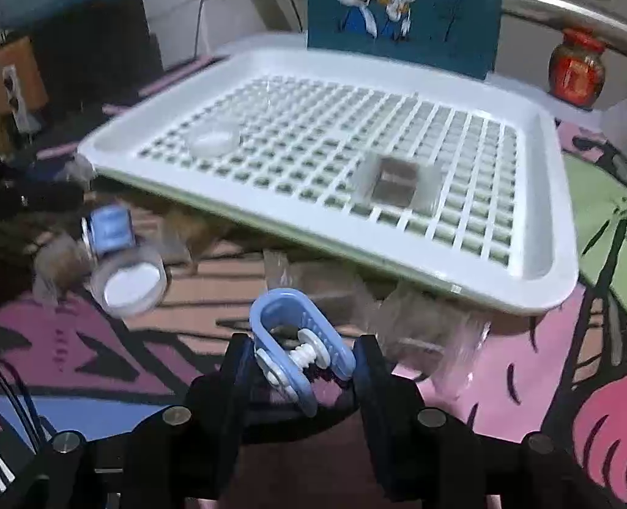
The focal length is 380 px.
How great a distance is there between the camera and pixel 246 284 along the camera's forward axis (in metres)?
0.185

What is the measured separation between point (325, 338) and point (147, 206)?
170 mm

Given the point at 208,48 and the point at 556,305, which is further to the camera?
the point at 208,48

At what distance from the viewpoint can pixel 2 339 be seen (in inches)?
6.01

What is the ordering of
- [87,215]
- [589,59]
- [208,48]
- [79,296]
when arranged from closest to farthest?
1. [79,296]
2. [87,215]
3. [589,59]
4. [208,48]

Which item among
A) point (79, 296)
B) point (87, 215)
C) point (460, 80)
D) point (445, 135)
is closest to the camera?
point (79, 296)

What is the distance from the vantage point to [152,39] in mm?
538

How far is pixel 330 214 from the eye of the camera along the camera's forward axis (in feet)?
0.533

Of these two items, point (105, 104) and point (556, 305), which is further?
point (105, 104)

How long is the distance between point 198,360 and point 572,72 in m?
0.521

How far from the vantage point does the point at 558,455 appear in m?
0.062

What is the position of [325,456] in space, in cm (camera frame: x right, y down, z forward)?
(0.5, 7.5, 12.5)

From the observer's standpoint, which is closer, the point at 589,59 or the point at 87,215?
the point at 87,215

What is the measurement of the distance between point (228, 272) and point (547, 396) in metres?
0.167

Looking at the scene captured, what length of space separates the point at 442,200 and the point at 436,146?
0.068 metres

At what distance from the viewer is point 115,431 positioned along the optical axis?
0.127 m

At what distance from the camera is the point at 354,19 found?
0.439 m

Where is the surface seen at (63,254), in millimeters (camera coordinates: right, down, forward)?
(-139, 1, 177)

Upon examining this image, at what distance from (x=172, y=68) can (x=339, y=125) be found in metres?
0.322

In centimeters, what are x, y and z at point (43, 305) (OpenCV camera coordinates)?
(-15.2, 2.9, 17.1)

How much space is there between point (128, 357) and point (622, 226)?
0.326m

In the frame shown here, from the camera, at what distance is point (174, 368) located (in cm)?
15.0

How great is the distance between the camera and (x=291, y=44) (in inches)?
20.63
